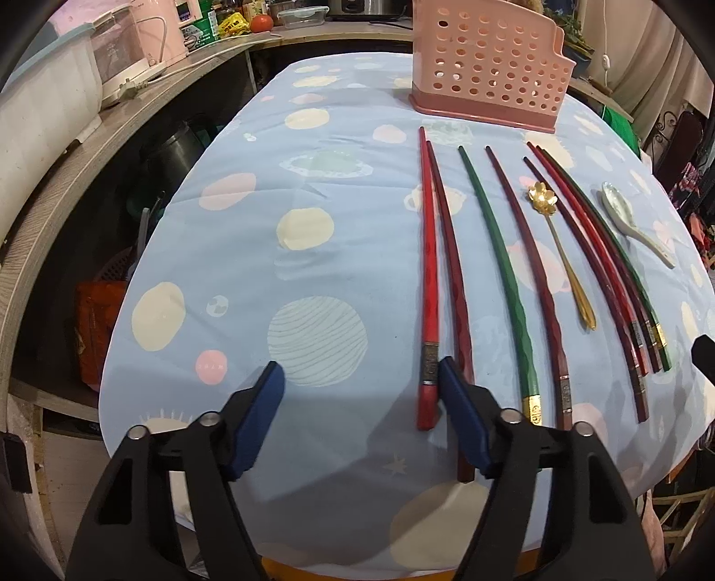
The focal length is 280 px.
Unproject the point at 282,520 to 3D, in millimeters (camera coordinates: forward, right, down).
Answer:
(87, -34, 103)

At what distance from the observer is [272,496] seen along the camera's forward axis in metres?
0.09

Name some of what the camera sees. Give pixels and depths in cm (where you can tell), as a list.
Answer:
- wooden counter [90, 148]
- pink perforated utensil basket [486, 67]
- gold flower spoon [542, 199]: 16.5 cm
- blue dotted tablecloth [312, 233]: 16.1 cm
- dark red chopstick [454, 267]: 14.5 cm

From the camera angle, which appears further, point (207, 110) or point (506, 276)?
point (207, 110)

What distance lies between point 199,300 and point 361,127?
20.0 centimetres

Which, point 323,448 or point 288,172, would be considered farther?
point 288,172

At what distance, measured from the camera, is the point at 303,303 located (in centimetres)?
13.9

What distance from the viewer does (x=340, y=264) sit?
0.489 feet

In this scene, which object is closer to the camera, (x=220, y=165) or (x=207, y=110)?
(x=220, y=165)

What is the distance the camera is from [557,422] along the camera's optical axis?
100 mm

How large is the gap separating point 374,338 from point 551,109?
13.21 inches

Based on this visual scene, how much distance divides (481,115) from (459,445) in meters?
0.30

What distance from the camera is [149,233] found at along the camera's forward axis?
39.0 cm

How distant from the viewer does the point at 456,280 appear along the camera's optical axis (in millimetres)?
140

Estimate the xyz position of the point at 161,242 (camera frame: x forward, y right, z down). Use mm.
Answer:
(166, -148, -36)

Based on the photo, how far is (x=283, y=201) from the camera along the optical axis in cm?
17.5

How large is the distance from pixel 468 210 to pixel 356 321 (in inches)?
4.16

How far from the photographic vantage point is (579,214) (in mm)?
165
